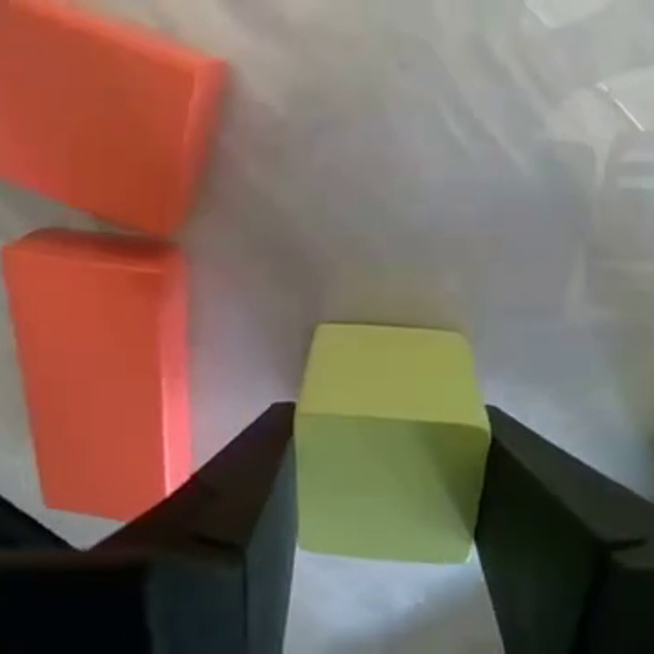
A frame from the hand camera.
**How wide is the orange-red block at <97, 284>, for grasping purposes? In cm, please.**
About 3.1 centimetres, judging by the image.

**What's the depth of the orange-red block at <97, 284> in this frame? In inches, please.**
Its depth is about 4.1 inches.

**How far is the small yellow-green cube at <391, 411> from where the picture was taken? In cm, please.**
That's 8.8 centimetres.

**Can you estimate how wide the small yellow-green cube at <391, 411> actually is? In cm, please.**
Maybe 2.9 centimetres.

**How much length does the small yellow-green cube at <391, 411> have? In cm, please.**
Somewhere around 4.1 centimetres.

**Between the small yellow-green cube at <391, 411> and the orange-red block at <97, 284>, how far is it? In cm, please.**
It comes to 5.6 centimetres.

